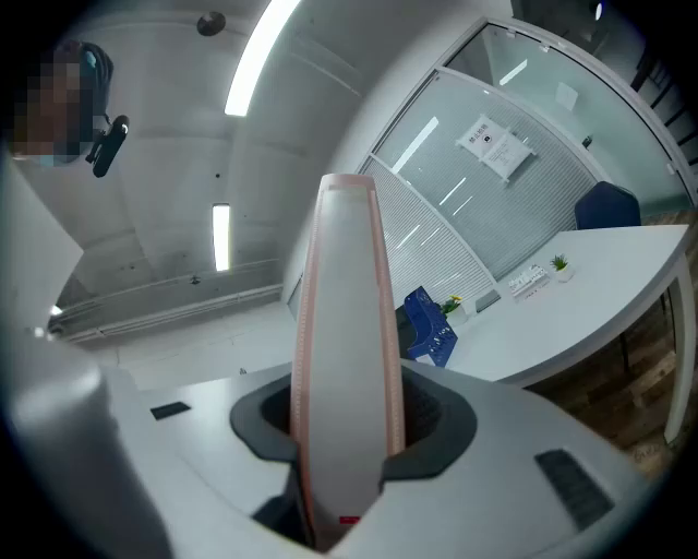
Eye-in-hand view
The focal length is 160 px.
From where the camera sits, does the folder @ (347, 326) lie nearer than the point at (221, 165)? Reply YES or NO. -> YES
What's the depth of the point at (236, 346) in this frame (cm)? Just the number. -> 252.2
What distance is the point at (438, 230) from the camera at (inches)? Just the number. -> 46.4
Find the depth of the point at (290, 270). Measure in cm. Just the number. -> 299.9
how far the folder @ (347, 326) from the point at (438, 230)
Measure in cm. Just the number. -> 135.0
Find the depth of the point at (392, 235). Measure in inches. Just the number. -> 58.1
